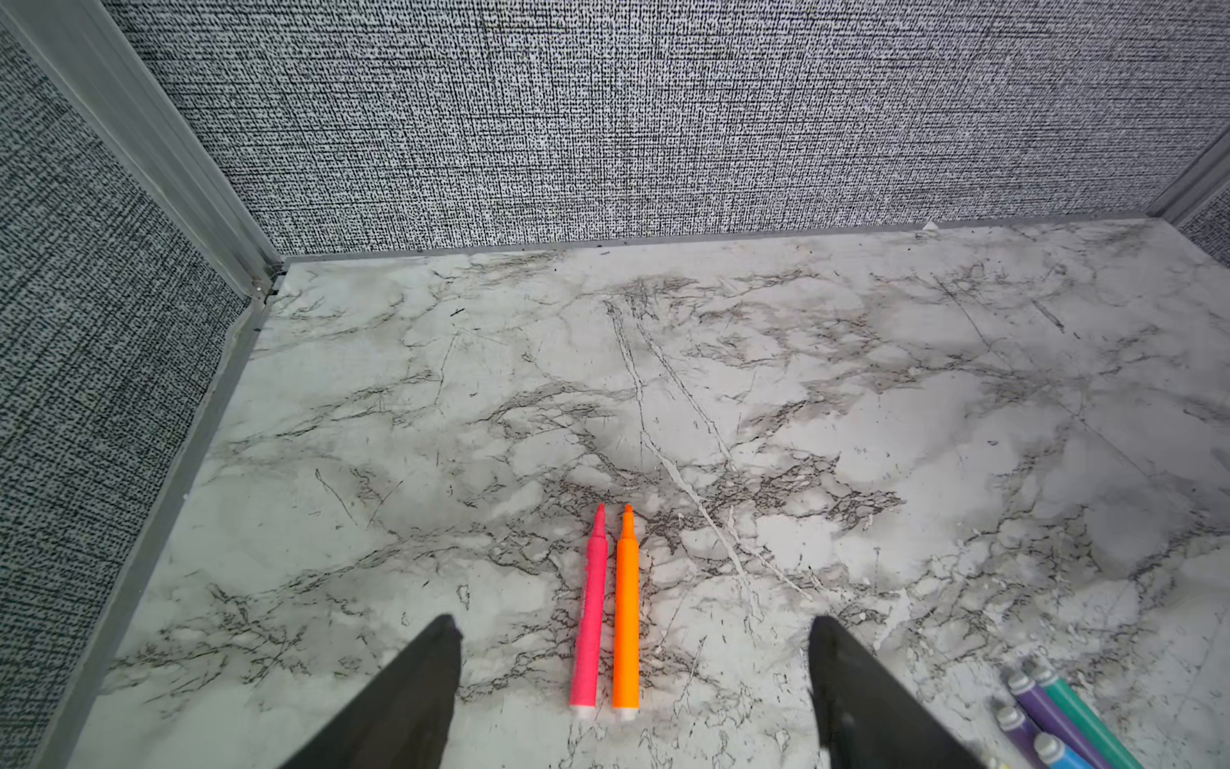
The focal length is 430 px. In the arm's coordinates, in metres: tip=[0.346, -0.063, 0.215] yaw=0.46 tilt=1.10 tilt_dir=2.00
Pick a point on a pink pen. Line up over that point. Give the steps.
Pink pen: at (583, 700)
Spot straight below the gripper: (613, 695)
Offset right in the picture ≈ -0.018 m
Offset up in the picture ≈ -0.003 m
Picture right, in the arm's axes = (cos(yaw), sin(yaw)) = (cos(0.46), sin(0.46)) = (0.896, 0.444)
Picture up, in the arm's axes = (-sin(yaw), cos(yaw)) = (-0.444, 0.896)
Move = offset right * picture right + offset up * picture up = -0.018 * (0.896, 0.444) + (-0.003) * (-0.444, 0.896) = (-0.015, -0.011) m
Goal = tip + move = (0.346, -0.063) + (-0.015, -0.011) = (0.331, -0.074) m
Distance to move = sqrt((-0.015)^2 + (-0.011)^2) = 0.019 m
Lined up before the move (within 0.02 m)? 0.019 < 0.02, so yes
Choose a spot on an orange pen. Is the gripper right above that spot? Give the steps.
Orange pen: at (625, 551)
Spot straight below the gripper: (613, 695)
Offset right in the picture ≈ 0.006 m
Offset up in the picture ≈ 0.078 m
Picture right, in the arm's axes = (cos(yaw), sin(yaw)) = (cos(0.46), sin(0.46)) = (0.896, 0.444)
Picture up, in the arm's axes = (-sin(yaw), cos(yaw)) = (-0.444, 0.896)
Move = offset right * picture right + offset up * picture up = 0.006 * (0.896, 0.444) + 0.078 * (-0.444, 0.896) = (-0.029, 0.073) m
Goal = tip + move = (0.346, -0.063) + (-0.029, 0.073) = (0.317, 0.010) m
Distance to move = sqrt((-0.029)^2 + 0.073^2) = 0.079 m
Lined up (within 0.02 m)? 0.079 >= 0.02, so no
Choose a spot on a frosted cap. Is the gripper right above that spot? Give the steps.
Frosted cap: at (1018, 684)
Spot straight below the gripper: (613, 695)
Offset right in the picture ≈ 0.258 m
Offset up in the picture ≈ 0.005 m
Picture right, in the arm's axes = (cos(yaw), sin(yaw)) = (cos(0.46), sin(0.46)) = (0.896, 0.444)
Picture up, in the arm's axes = (-sin(yaw), cos(yaw)) = (-0.444, 0.896)
Move = offset right * picture right + offset up * picture up = 0.258 * (0.896, 0.444) + 0.005 * (-0.444, 0.896) = (0.229, 0.119) m
Goal = tip + move = (0.346, -0.063) + (0.229, 0.119) = (0.575, 0.056) m
Distance to move = sqrt(0.229^2 + 0.119^2) = 0.258 m
Lined up (within 0.02 m)? 0.258 >= 0.02, so no
